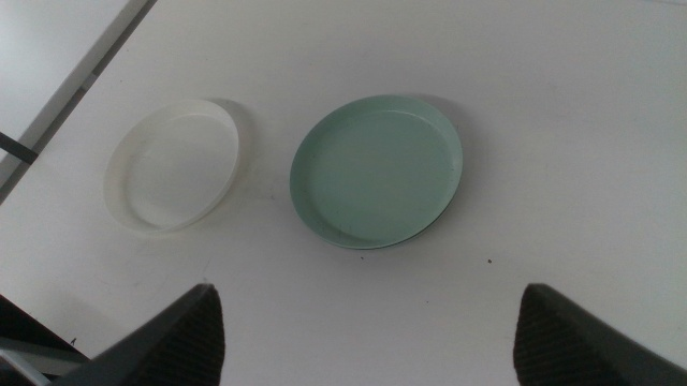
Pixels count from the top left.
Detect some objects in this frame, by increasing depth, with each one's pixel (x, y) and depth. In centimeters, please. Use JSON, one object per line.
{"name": "green plate", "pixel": [376, 172], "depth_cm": 52.6}
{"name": "white plate", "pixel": [175, 165], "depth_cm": 61.8}

